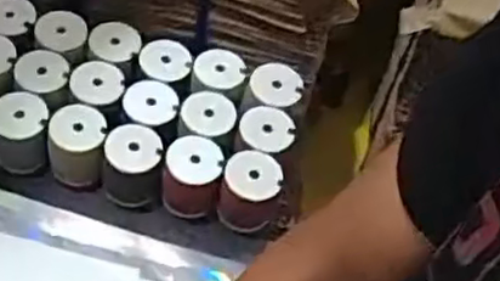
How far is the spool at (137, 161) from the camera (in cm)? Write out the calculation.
Endpoints: (133, 123), (133, 209)
Actual span ≈ 8.5 cm
Apparent span = 209 - 123 = 86 px
Focal length ≈ 790 px
Distance from the camera = focal length × actual span / apparent span = 790 × 8.5 / 86 = 78.1 cm
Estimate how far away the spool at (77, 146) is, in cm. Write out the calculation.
Endpoints: (77, 103), (77, 189)
Actual span ≈ 8.5 cm
Apparent span = 189 - 103 = 86 px
Distance from the camera = focal length × actual span / apparent span = 790 × 8.5 / 86 = 78.1 cm
